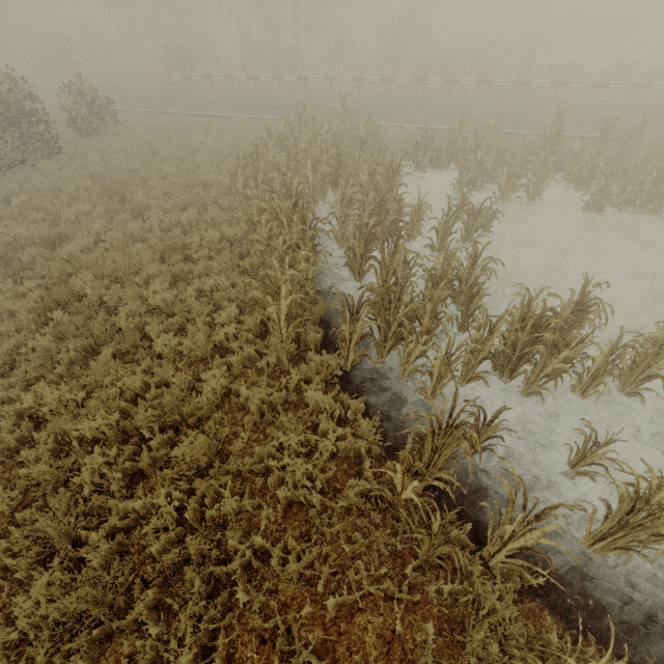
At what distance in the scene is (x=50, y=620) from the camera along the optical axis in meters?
3.35

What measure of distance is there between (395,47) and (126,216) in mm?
31770

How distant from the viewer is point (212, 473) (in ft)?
14.6

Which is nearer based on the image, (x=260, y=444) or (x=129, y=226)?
(x=260, y=444)

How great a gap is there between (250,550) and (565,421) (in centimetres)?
533

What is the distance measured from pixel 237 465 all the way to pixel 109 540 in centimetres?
170

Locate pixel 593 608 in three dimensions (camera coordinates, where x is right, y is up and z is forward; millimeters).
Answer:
(2956, -3120, 3746)

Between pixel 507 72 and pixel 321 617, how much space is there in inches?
1169

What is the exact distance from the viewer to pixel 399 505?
407cm

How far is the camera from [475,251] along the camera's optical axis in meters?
6.56

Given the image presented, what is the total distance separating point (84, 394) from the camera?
548 cm

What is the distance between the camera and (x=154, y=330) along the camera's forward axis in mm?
6566

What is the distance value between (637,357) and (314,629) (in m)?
5.90

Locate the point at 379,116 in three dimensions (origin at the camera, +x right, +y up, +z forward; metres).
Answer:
(2.49, 11.34, 17.48)

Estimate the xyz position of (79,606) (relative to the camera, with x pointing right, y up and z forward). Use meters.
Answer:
(-2.61, -2.84, 3.43)

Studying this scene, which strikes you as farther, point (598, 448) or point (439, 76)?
point (439, 76)

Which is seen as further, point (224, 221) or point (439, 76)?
point (439, 76)

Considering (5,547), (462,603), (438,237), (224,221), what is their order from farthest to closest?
(224,221) → (438,237) → (5,547) → (462,603)

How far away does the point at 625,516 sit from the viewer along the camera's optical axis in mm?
3623

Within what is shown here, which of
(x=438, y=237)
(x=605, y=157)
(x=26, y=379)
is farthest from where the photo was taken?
(x=605, y=157)

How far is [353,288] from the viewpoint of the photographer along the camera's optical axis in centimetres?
814

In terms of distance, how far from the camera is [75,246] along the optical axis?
8.88 meters
